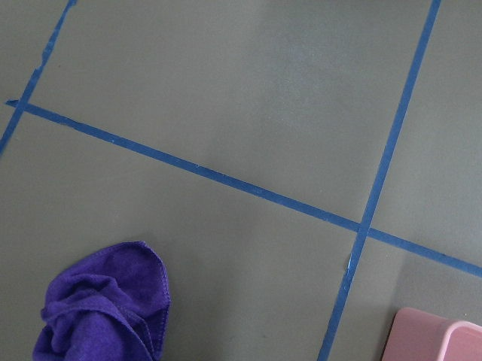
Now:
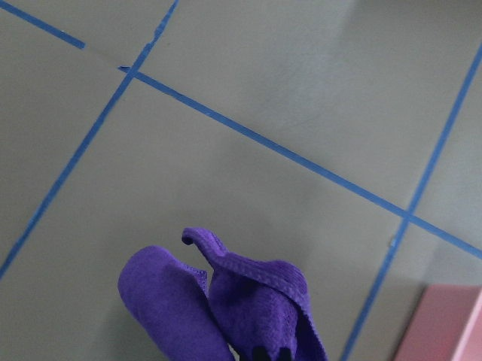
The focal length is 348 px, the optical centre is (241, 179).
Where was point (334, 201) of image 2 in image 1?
[274, 223]
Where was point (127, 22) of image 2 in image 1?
[11, 49]
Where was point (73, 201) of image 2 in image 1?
out of view
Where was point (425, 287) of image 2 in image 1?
[395, 313]
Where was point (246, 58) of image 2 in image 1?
[152, 69]
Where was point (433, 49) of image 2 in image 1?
[373, 25]
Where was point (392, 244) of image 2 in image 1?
[349, 266]
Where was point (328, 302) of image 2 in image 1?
[279, 347]
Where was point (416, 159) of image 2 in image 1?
[367, 160]
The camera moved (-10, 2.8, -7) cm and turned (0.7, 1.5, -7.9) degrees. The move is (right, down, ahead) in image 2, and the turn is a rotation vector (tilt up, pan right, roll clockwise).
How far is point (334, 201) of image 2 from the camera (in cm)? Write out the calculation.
Match in image 1: (274, 223)
Lens distortion: small
With the camera's turn undone = (274, 223) rotated by (-0.7, -1.5, 7.9) degrees = (258, 231)
Disparity in x = 258 - 334 = -76 px
Pixels from centre = 258 - 241 = 17 px
Depth = (focal length * move right - pixels from centre * move ahead) / disparity = (348 * (-10) - 17 * (-7)) / (-76) = (-3480 - (-119)) / (-76) = -3361 / (-76) = 44.2 cm
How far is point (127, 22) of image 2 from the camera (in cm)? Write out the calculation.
Match in image 1: (11, 49)
Lens distortion: small
With the camera's turn undone = (11, 49) rotated by (-0.7, -1.5, 7.9) degrees = (19, 20)
Disparity in x = 19 - 127 = -108 px
Pixels from centre = 19 - 241 = -222 px
Depth = (focal length * move right - pixels from centre * move ahead) / disparity = (348 * (-10) - (-222) * (-7)) / (-108) = (-3480 - 1554) / (-108) = -5034 / (-108) = 46.6 cm
